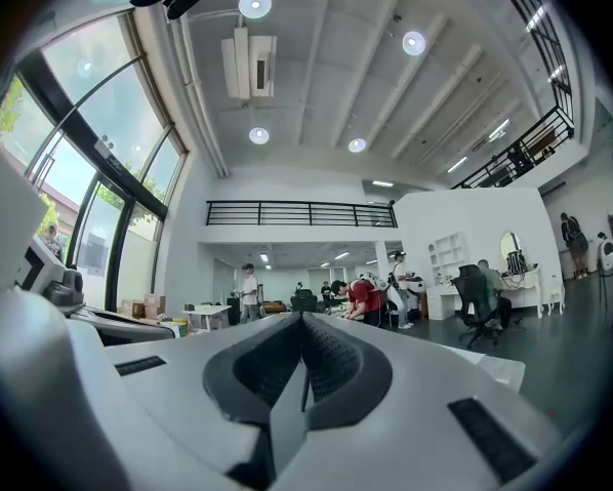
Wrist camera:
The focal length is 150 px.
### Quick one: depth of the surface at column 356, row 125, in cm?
About 409.2 centimeters.

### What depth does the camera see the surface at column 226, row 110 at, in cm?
Roughly 303.1 centimeters from the viewpoint.

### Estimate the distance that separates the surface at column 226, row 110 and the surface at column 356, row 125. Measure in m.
Estimated: 3.949 meters.

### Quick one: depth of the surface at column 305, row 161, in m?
4.657 meters or so.

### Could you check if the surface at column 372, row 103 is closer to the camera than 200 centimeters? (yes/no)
no

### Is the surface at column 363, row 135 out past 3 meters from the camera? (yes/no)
yes

